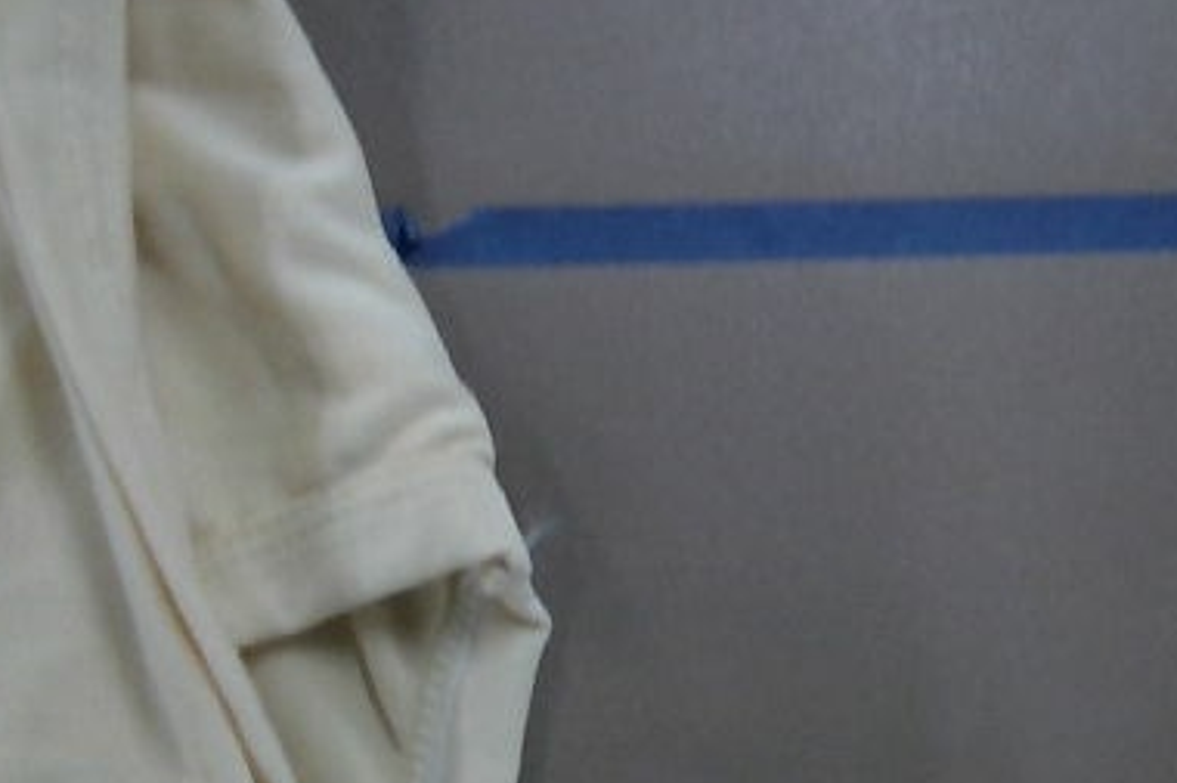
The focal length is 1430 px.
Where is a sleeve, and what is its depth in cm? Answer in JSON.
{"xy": [354, 533], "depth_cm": 21.5}
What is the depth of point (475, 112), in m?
0.23
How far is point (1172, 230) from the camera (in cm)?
24.0
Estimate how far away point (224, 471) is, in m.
0.22
